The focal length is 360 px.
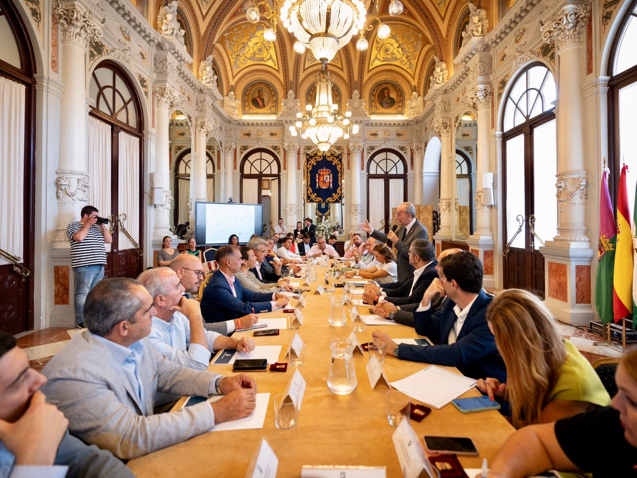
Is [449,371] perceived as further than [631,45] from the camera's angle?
No

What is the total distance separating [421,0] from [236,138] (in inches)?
295

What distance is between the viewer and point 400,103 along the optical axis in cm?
1366

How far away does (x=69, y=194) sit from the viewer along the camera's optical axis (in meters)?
5.04

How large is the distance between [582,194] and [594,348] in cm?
222

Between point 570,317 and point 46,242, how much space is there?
720 cm

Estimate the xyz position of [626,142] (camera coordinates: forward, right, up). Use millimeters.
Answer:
(4626, 3937, 1227)

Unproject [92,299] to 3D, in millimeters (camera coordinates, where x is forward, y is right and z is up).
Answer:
(1353, -838, -224)

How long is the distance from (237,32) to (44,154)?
8.91m

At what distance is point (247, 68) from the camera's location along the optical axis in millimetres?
13132

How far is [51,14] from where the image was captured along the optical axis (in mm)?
4856

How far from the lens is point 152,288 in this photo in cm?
201

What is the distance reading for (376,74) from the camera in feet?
43.9

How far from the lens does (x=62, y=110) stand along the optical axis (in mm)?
5052

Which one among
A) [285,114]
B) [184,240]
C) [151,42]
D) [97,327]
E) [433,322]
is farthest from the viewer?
[285,114]

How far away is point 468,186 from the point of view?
13.7m

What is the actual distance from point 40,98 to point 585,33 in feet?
24.3

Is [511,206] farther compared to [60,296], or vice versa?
[511,206]

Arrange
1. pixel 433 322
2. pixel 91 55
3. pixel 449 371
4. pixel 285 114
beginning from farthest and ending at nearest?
1. pixel 285 114
2. pixel 91 55
3. pixel 433 322
4. pixel 449 371

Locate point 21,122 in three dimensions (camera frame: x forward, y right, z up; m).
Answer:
(4.61, -3.75, 1.47)

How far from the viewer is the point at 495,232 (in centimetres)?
782

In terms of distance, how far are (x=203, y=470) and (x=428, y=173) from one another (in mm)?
13278

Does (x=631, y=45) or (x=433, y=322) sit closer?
(x=433, y=322)
